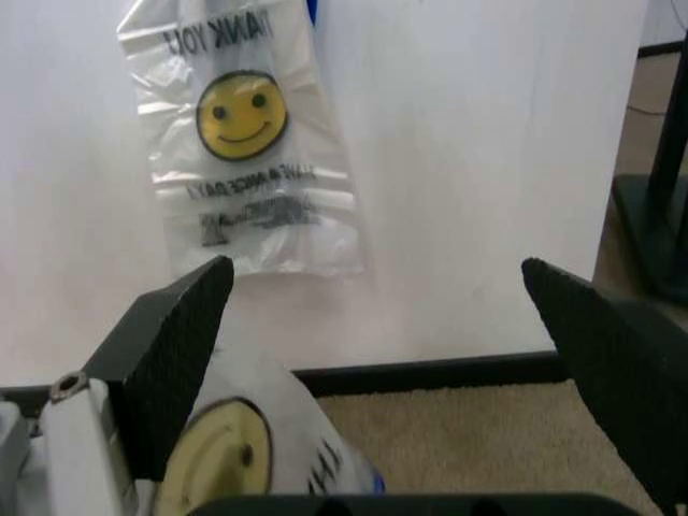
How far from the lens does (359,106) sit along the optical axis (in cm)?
48.1

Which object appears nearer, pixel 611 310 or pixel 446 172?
pixel 611 310

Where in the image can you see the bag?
(253, 450)

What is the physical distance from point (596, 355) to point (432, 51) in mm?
426

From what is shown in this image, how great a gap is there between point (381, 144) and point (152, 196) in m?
0.364

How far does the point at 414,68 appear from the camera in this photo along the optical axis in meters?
0.459

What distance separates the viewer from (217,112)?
46.4cm

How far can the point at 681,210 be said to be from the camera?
0.832 meters

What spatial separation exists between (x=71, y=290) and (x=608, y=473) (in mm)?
914

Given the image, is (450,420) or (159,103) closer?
(159,103)

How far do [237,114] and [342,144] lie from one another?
0.494 feet

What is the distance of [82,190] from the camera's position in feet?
1.828

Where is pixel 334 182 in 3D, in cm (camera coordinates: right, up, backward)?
(-0.7, 7.8, -46.6)

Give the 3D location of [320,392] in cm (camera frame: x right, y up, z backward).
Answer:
(-3.7, -19.0, -66.8)

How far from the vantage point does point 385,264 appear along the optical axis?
1.861 ft

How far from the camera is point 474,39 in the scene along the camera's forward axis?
17.39 inches

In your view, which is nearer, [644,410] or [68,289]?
[644,410]

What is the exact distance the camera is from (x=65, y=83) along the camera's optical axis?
0.497m
